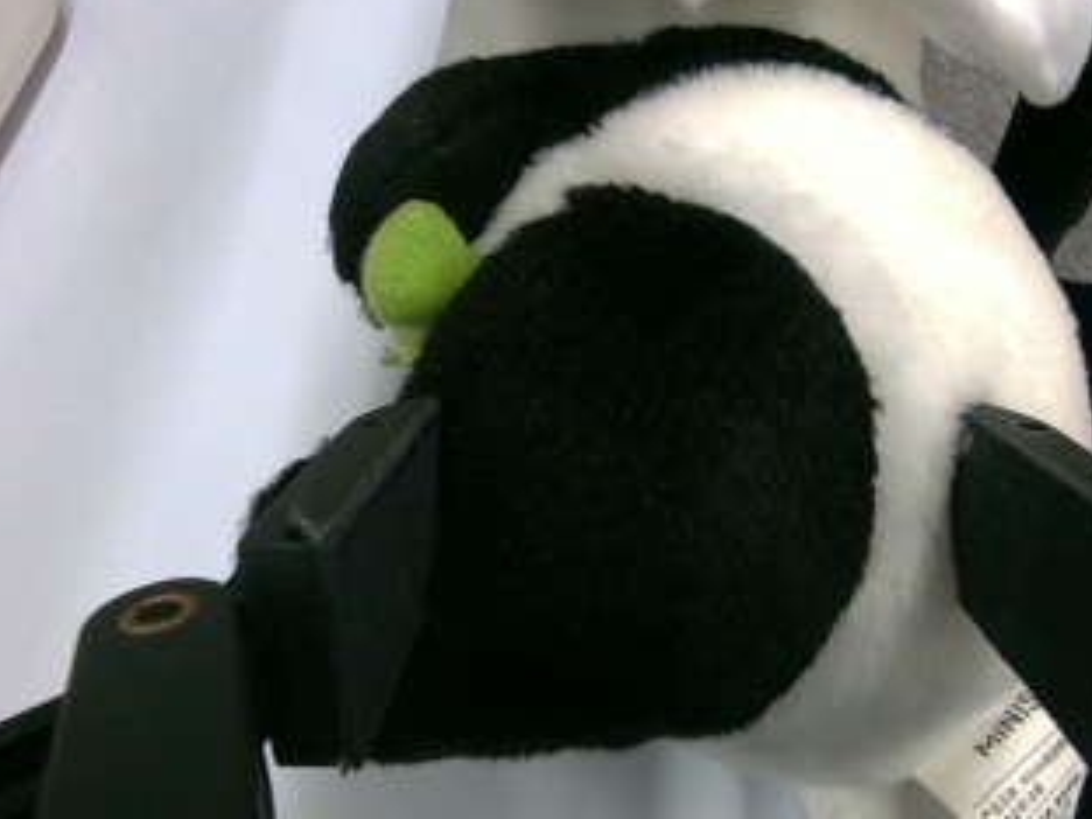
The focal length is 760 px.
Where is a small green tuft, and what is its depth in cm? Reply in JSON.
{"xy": [414, 257], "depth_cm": 9.0}
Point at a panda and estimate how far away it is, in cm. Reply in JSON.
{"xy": [670, 505], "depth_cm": 8.7}
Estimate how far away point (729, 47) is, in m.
0.123
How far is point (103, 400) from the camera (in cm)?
23.3
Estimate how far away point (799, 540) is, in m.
0.087
